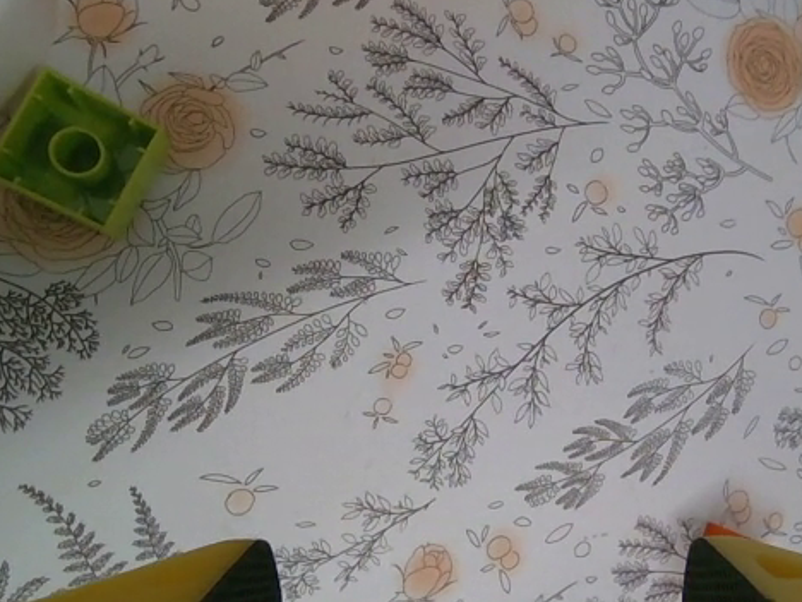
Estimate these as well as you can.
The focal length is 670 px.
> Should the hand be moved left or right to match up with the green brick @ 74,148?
left
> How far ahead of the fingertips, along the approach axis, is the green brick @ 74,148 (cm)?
10.8
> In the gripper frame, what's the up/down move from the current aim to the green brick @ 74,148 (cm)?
up: 3.7
